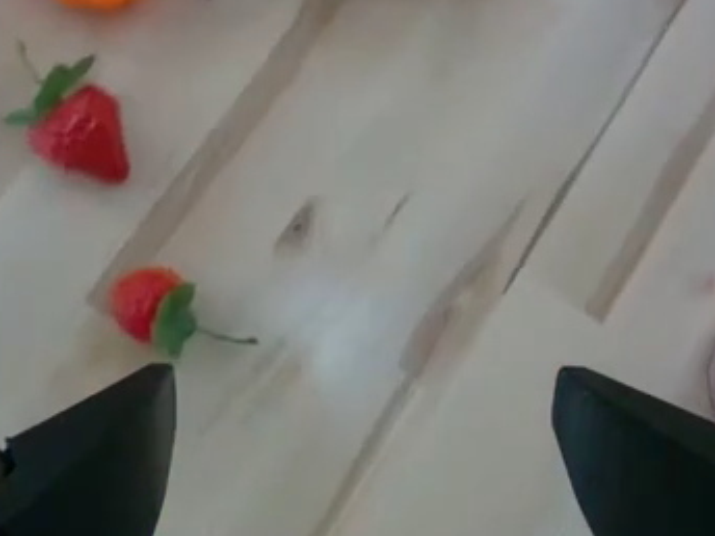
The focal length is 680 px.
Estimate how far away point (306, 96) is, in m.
0.262
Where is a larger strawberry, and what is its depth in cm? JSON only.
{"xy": [73, 117], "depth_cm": 21.6}
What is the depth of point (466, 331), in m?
0.269
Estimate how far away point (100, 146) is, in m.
0.224
